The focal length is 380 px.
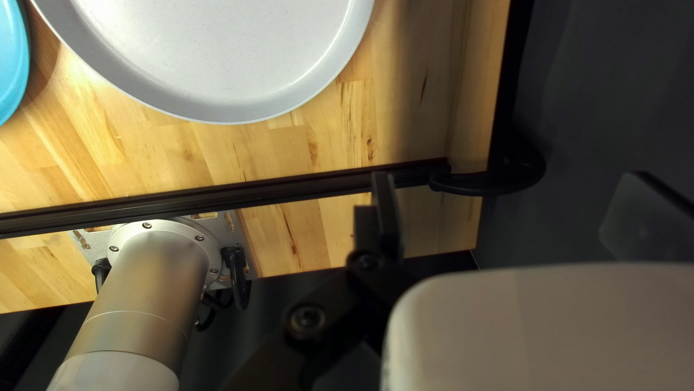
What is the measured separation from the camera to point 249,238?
0.461 meters

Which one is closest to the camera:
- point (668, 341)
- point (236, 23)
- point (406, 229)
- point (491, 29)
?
point (668, 341)

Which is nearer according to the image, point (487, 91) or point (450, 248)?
point (487, 91)

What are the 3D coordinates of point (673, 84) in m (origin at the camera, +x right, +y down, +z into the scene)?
(0.246, -0.081, 0.284)

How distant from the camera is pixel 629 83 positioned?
319 millimetres

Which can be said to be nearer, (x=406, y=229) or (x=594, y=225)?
(x=594, y=225)

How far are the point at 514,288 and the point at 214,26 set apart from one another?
31.6cm

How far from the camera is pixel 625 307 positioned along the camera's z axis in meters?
0.069

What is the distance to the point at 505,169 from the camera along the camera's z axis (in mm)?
397

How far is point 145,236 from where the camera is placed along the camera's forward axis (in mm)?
414

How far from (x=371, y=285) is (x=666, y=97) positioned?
32.3 centimetres

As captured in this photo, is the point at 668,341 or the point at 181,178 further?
the point at 181,178

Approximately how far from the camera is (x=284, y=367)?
8.5 centimetres

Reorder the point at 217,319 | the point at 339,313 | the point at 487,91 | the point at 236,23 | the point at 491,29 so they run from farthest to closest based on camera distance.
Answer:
the point at 217,319 > the point at 487,91 > the point at 491,29 > the point at 236,23 > the point at 339,313

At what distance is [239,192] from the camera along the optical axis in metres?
0.400

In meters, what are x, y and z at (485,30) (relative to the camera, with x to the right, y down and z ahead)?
(0.125, -0.142, 0.334)

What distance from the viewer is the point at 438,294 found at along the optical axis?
0.074 metres

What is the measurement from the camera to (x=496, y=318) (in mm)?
69

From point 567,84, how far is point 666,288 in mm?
379

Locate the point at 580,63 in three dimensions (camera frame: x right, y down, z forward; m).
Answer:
(0.228, -0.126, 0.368)

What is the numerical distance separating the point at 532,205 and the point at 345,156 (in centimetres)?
25.3

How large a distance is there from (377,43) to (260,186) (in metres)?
0.183

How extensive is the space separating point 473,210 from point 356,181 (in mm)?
155
